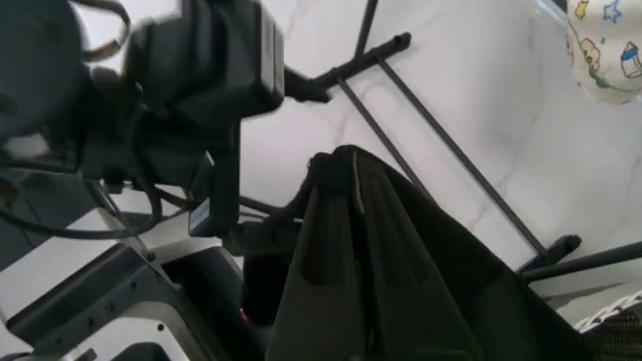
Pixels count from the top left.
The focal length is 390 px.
Quick one: depth of the point at (562, 64)? No need to be exact. Spell it out.

one hundred twenty-one centimetres

Quick one: depth of the point at (588, 128)? No need to be exact. Spell it out.

one hundred fifteen centimetres

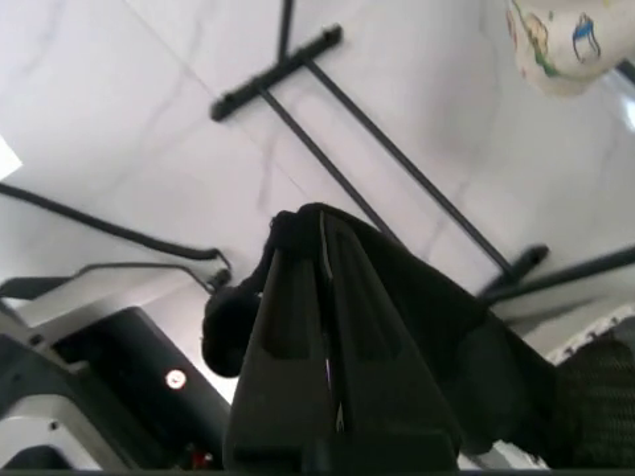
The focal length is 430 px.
Quick one: depth of the point at (504, 226)? No need to be exact. Spell it out.

one hundred six centimetres

Quick one: depth of the point at (585, 234)? No need to be exact. Spell it out.

one hundred nine centimetres

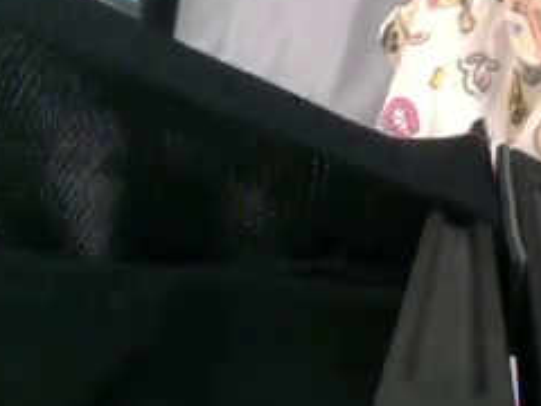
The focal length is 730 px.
Quick one: depth of the point at (368, 37)? No need to be exact. Spell it out.

one hundred fifty-six centimetres

Quick one: depth of the point at (501, 1)? No need to be exact. Spell it out.

fifty-four centimetres

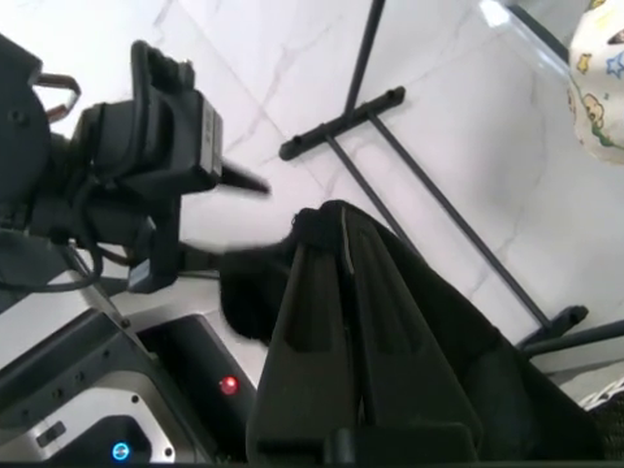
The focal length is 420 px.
Quick one: depth of the point at (414, 206)? No need to be exact. Spell it out.

one hundred nine centimetres

Quick one: depth of the point at (195, 209)? No need to be exact. Spell it out.

one hundred two centimetres

